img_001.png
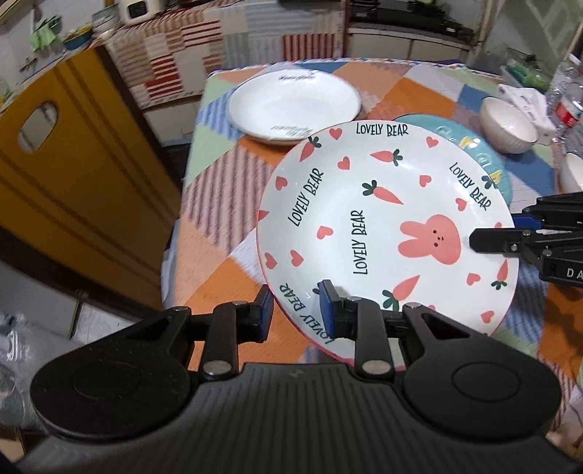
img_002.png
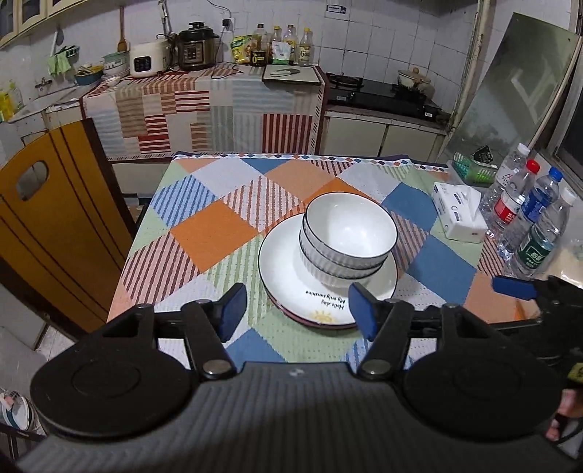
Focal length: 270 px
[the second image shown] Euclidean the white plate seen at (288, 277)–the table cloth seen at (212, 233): 17.4 cm
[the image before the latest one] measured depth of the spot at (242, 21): 93.9 cm
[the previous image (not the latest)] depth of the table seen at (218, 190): 33.4 cm
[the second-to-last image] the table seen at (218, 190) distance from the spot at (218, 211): 3.3 cm
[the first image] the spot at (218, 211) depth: 31.7 cm
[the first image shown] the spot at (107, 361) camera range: 5.3 cm
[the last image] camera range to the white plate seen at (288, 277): 39.0 cm
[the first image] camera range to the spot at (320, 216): 19.7 cm
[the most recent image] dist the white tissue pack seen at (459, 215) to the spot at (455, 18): 153.4 cm
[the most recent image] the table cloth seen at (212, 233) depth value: 47.4 cm
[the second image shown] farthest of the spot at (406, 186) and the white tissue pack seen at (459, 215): The spot at (406, 186)
